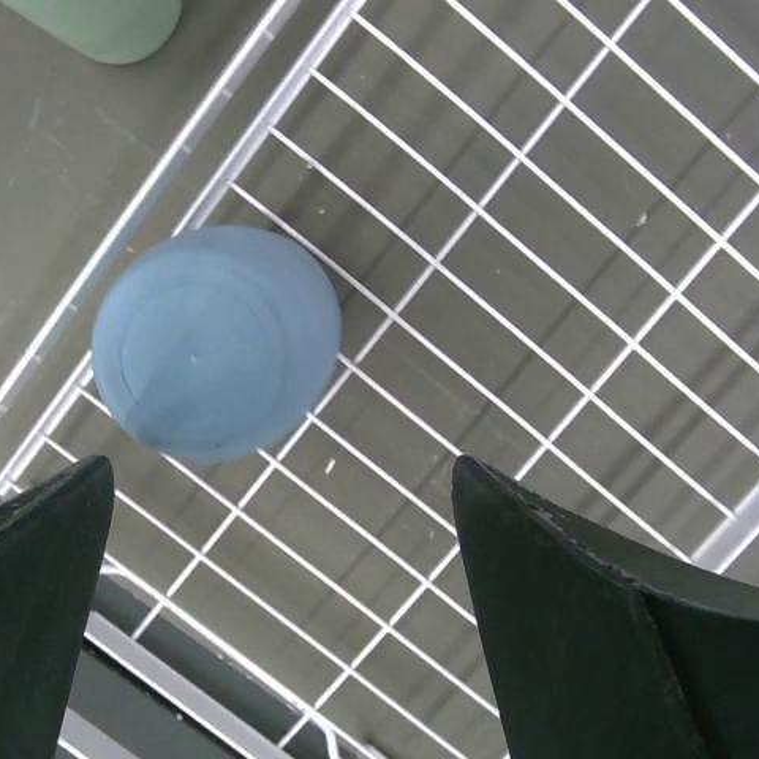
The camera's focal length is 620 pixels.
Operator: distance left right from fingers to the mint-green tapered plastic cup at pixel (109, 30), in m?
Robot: It comes to 0.068m to the left.
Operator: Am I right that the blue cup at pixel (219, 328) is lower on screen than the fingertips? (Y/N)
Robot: N.
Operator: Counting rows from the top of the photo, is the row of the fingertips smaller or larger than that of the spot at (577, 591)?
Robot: The row number is smaller for the fingertips.
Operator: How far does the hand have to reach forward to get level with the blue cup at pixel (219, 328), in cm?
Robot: Approximately 2.4cm.
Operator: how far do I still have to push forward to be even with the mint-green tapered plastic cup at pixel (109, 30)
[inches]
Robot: Approx. 7.0in.
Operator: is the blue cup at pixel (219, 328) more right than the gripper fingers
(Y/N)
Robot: N
